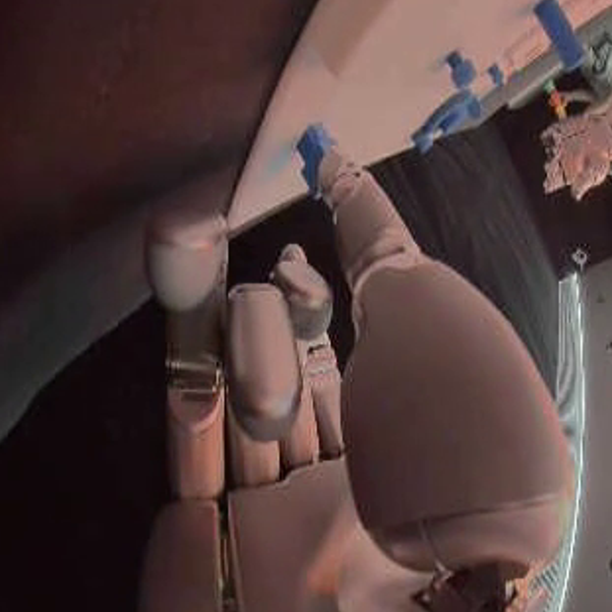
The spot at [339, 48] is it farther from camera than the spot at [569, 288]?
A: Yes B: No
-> B: No
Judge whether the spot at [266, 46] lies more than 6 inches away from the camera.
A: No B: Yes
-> A: No
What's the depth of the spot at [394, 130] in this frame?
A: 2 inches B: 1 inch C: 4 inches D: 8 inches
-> D: 8 inches
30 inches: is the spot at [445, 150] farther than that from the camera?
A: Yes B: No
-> A: Yes
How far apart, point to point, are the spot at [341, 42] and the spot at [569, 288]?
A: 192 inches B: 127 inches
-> B: 127 inches
